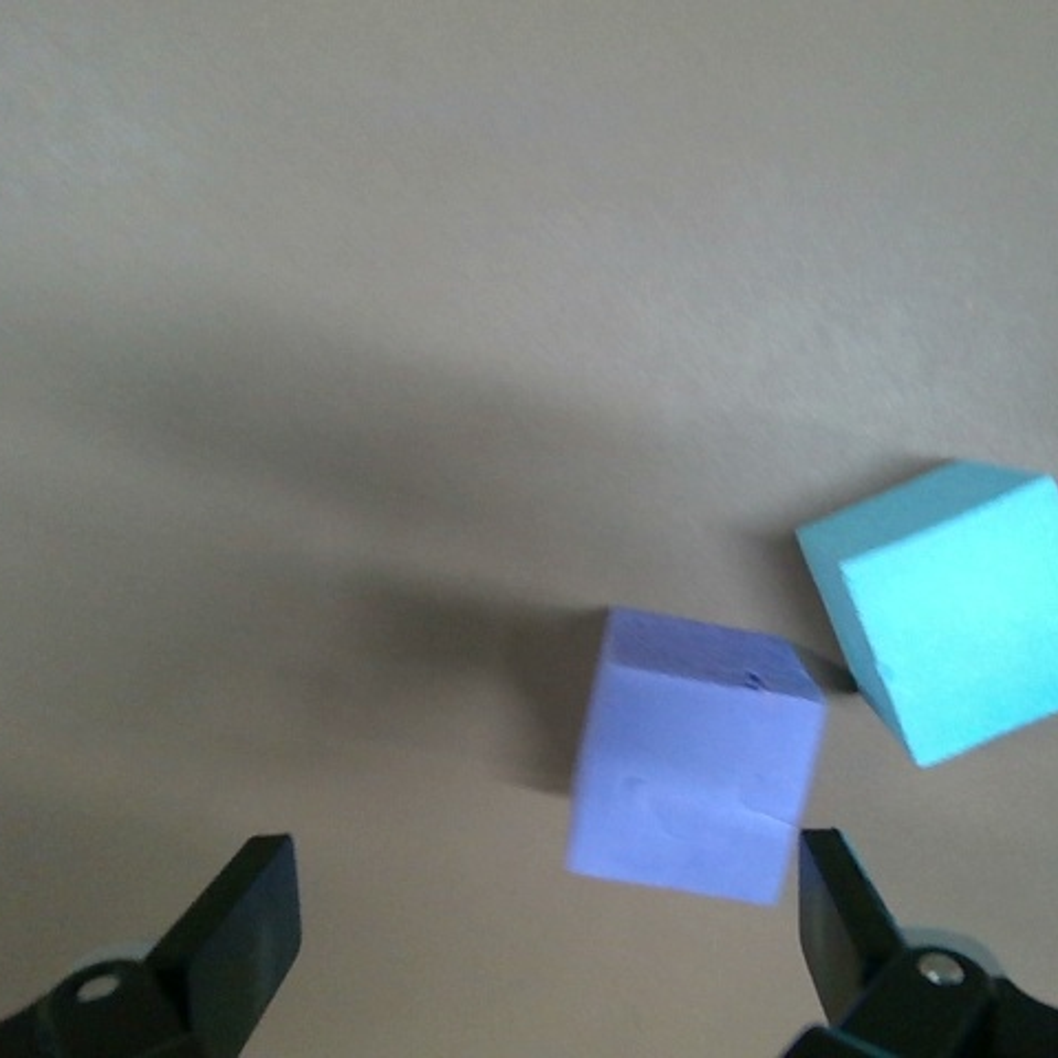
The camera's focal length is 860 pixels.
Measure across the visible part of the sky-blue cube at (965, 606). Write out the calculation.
Real span ~ 7.6 cm
Edges: (913, 481), (1017, 729)
Span in the image = sqrt((1017 - 913)**2 + (729 - 481)**2) = 269 px
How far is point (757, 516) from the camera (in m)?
0.272
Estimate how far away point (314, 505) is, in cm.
27.2
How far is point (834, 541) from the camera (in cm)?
24.1
